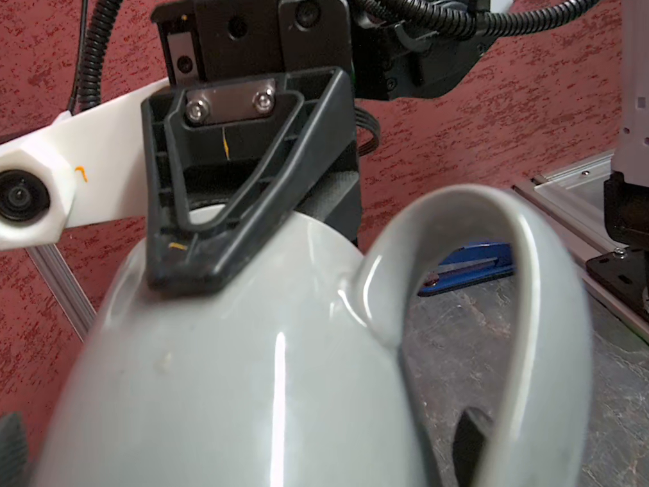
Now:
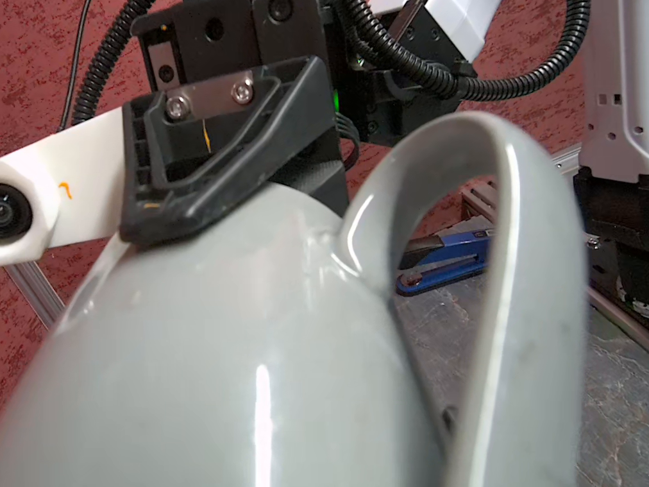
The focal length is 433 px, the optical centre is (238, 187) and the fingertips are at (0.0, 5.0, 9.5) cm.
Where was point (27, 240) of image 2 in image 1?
[45, 225]
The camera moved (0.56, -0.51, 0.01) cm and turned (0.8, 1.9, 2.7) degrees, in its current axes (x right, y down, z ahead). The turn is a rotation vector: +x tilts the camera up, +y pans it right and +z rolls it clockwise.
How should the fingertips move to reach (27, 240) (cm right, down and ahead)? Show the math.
In image 1: (45, 225)
Lens distortion: small
With the camera's turn undone = (45, 225) rotated by (-0.8, -1.9, -2.7) degrees = (29, 241)
Parallax in x = 29 − 27 = 2 px, too small to triangulate
Estimated depth ≈ 15.6 cm
Right of the camera = (x − centre x) × depth ÷ focal length = (27 − 238) × 15.6 ÷ 433 = -7.6 cm
Down from the camera = (y − centre y) × depth ÷ focal length = (240 − 187) × 15.6 ÷ 433 = 1.9 cm
From the fingertips = (right, down, depth) − fingertips = (-7.6, 1.9, 15.6) − (0.0, 5.0, 9.5) = (-7.6, -3.1, 6.1) cm
Would closing now pinch that exact spot? no
